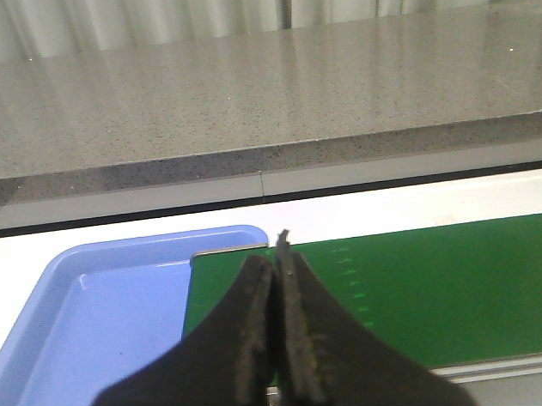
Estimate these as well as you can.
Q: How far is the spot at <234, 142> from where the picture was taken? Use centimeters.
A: It's about 57.3 centimeters away.
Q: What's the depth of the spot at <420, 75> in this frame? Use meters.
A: Maybe 0.699 meters.
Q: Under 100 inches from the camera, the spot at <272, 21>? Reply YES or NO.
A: YES.
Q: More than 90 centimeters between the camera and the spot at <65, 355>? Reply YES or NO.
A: NO.
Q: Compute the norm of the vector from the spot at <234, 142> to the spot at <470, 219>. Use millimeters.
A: ~321 millimeters
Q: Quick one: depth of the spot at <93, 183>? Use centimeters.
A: Close to 57.1 centimeters.
